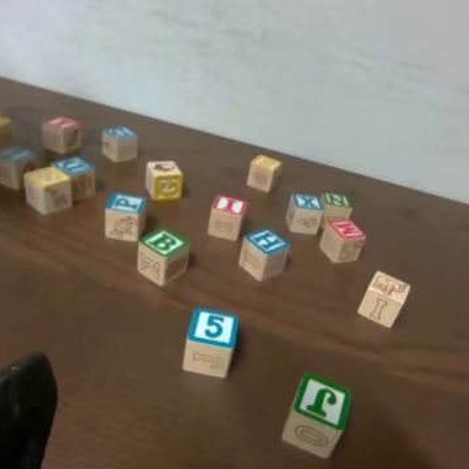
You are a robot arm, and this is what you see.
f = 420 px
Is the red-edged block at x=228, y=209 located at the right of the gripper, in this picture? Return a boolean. False
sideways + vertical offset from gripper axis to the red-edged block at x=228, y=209 The alignment correction needed for the red-edged block at x=228, y=209 in the tool frame is 0.029 metres to the left and 0.074 metres down.
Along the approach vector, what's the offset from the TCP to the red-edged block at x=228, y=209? Projected onto the approach axis, the distance from the fingertips to the red-edged block at x=228, y=209 comes to 0.299 metres.
